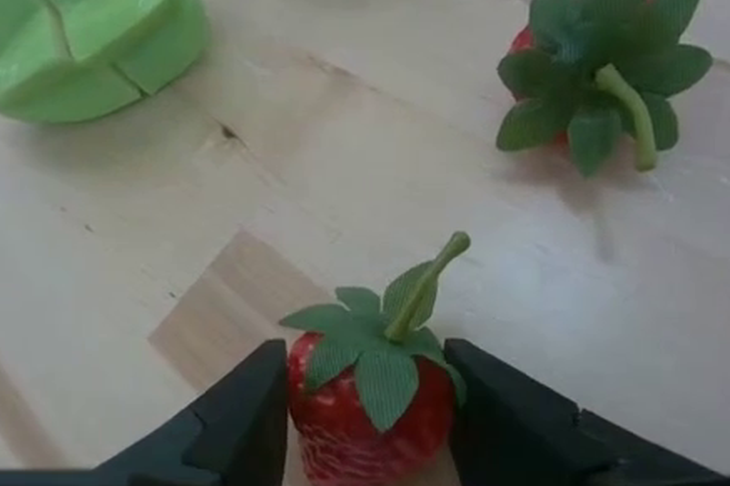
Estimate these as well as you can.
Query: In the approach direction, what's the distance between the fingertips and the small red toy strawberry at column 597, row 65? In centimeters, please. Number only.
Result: 1.5
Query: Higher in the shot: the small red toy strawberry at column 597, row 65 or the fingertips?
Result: the small red toy strawberry at column 597, row 65
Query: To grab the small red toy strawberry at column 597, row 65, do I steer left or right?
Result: right
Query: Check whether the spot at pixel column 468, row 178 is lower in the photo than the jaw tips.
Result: no
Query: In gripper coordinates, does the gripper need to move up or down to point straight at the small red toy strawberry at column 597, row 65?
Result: up
